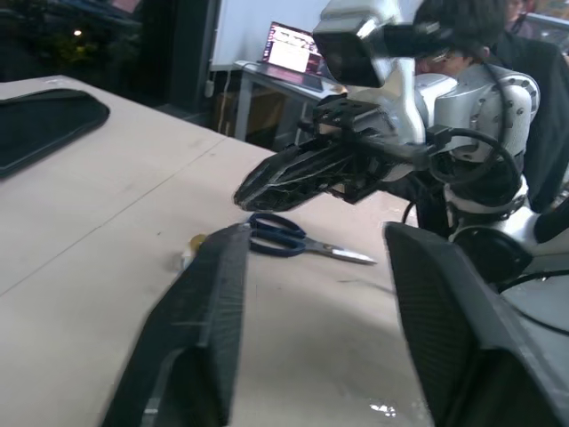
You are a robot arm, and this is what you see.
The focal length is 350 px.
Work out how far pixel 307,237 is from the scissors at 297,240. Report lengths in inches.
0.8 inches
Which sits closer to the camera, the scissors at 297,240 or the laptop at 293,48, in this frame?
The scissors
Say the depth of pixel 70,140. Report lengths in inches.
18.6 inches
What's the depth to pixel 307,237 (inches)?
17.8 inches
